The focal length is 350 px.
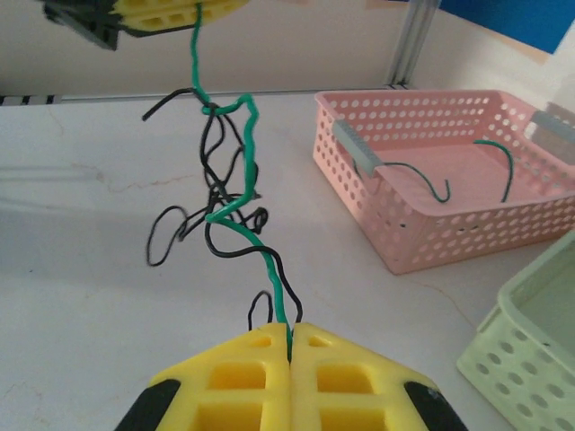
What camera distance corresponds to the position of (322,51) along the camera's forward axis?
665 millimetres

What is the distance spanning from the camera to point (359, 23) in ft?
2.149

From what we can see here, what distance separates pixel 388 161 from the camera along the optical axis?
0.453m

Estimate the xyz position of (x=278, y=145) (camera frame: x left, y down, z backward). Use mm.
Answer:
(10, -89, -453)

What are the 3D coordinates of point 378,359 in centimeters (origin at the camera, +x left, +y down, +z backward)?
(-1.9, 2.9, -7.2)

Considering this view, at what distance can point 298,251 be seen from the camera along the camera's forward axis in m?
0.321

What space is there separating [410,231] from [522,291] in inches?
3.38

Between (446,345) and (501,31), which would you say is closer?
(446,345)

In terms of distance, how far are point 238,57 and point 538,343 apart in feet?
1.945

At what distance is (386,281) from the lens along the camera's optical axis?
308 millimetres

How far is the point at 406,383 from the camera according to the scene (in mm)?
63

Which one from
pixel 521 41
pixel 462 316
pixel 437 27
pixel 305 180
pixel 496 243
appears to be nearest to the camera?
pixel 462 316

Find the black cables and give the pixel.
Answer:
(216,180)

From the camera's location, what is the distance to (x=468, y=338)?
0.900 ft

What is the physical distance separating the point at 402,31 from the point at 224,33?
357mm

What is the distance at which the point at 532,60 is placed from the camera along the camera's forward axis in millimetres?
515

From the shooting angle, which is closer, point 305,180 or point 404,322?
point 404,322

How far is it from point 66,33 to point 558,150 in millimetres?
669
